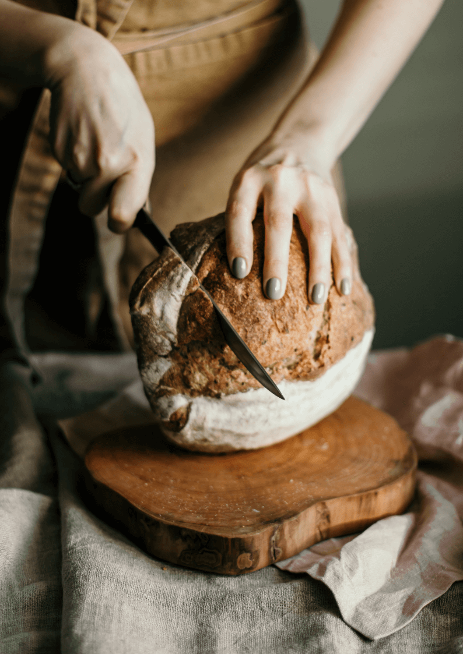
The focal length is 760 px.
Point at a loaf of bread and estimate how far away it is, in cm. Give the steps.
Location: (266, 326)
Opposite edges: (132, 320), (362, 366)
Apparent size = sqrt((362 - 132)**2 + (366 - 320)**2) = 235 px
True size ~ 21.1 cm
Distance from the camera = focal length * true size / apparent size = 760 * 21.1 / 235 = 68.2 cm
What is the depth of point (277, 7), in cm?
91.9
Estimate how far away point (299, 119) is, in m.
0.779
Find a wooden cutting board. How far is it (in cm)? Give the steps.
Location: (253, 488)
Opposite edges: (98, 504), (415, 470)
Apparent size = sqrt((415 - 98)**2 + (504 - 470)**2) = 319 px
True size ~ 28.5 cm
Distance from the camera = focal length * true size / apparent size = 760 * 28.5 / 319 = 67.9 cm
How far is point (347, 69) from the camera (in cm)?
78.3
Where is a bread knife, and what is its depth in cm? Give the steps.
Location: (222, 318)
Opposite edges: (138, 212), (282, 399)
Apparent size = sqrt((282 - 138)**2 + (399 - 212)**2) = 236 px
True size ~ 20.2 cm
Distance from the camera = focal length * true size / apparent size = 760 * 20.2 / 236 = 65.1 cm
